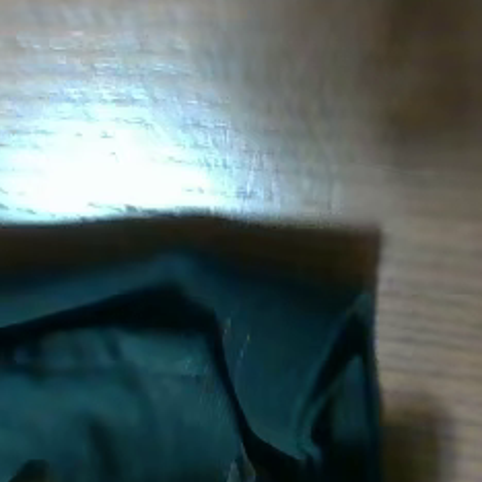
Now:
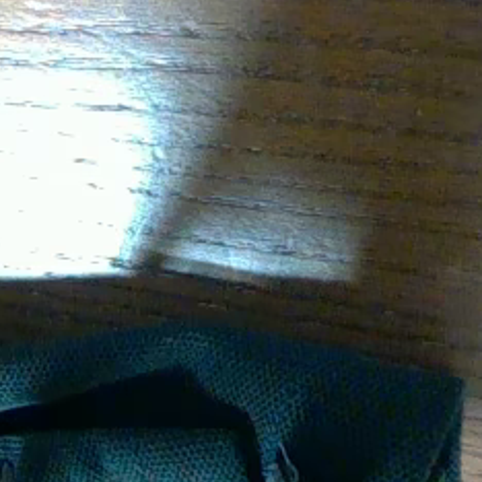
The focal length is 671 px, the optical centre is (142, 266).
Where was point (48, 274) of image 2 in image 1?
[82, 219]
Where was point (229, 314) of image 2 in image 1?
[210, 242]
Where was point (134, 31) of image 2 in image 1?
[140, 49]
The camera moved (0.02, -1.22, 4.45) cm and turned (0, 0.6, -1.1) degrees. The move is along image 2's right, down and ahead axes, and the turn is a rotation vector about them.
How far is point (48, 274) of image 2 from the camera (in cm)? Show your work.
Match in image 1: (82, 219)
Lens distortion: small
Corrected for the turn = (82, 219) rotated by (0, -0.6, 1.1) degrees = (76, 218)
Shift in y = 218 - 274 = -56 px
Pixels from centre = 218 - 266 = -48 px
Depth = (focal length * move down - pixels from centre * move ahead) / shift = (671 * (-1.22) - (-48) * 4.45) / (-56) = (-818.62 - (-213.6)) / (-56) = -605.02 / (-56) = 10.8 cm
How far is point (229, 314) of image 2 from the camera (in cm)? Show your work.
Match in image 1: (210, 242)
Lens distortion: small
Corrected for the turn = (210, 242) rotated by (0, -0.6, 1.1) degrees = (203, 243)
Shift in y = 243 - 314 = -71 px
Pixels from centre = 243 - 266 = -23 px
Depth = (focal length * move down - pixels from centre * move ahead) / shift = (671 * (-1.22) - (-23) * 4.45) / (-71) = (-818.62 - (-102.35)) / (-71) = -716.27 / (-71) = 10.1 cm
